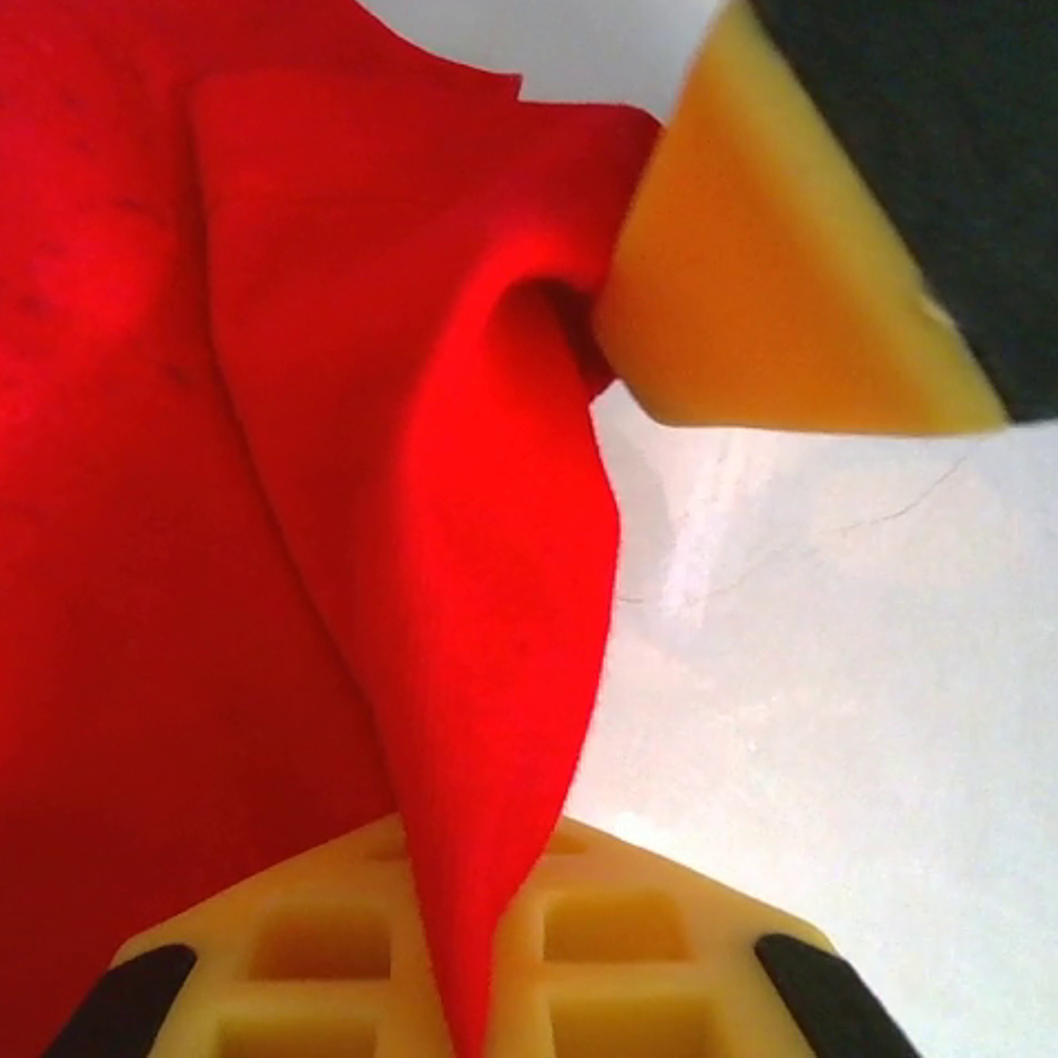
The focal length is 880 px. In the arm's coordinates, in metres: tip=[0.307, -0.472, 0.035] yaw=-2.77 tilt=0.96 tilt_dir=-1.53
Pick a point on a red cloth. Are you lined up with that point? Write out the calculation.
Red cloth: pixel (418, 548)
Spot straight below the gripper: (477, 849)
Gap right in the picture: about -0.013 m
Gap up in the picture: about 0.027 m
Picture right, in the arm's axes = (cos(yaw), sin(yaw)) = (cos(-2.77), sin(-2.77)) = (-0.932, -0.363)
Picture up, in the arm's axes = (-sin(yaw), cos(yaw)) = (0.363, -0.932)
Move = gap right * picture right + gap up * picture up = -0.013 * (-0.932, -0.363) + 0.027 * (0.363, -0.932) = (0.022, -0.020) m
Goal = tip + move = (0.307, -0.472) + (0.022, -0.020) = (0.329, -0.492) m
Distance to move = sqrt(0.022^2 + (-0.020)^2) = 0.030 m
Lined up (within 0.02 m)? 0.030 >= 0.02, so no
